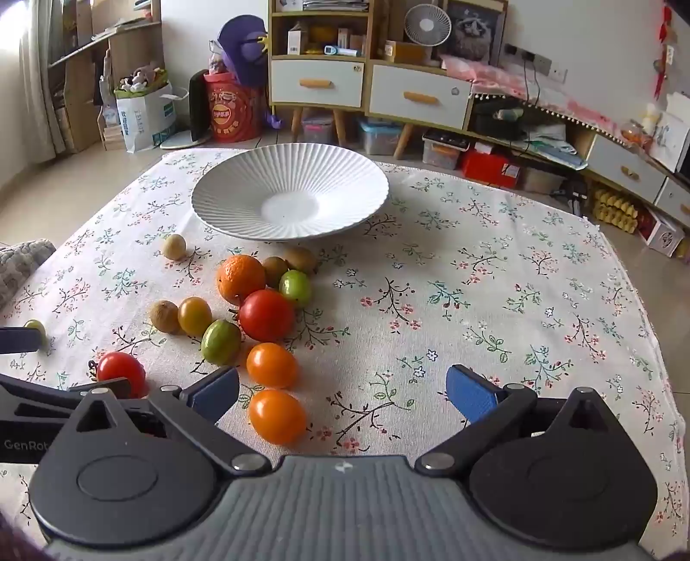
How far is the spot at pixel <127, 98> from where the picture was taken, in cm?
roughly 106.5 centimetres

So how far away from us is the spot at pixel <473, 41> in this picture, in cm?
roughly 93.1 centimetres

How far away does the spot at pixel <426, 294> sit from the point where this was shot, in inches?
roughly 10.9 inches

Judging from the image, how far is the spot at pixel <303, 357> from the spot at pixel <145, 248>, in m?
roughly 0.224 metres

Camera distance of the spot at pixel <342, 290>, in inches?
roughly 10.8 inches

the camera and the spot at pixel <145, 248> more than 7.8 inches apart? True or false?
true

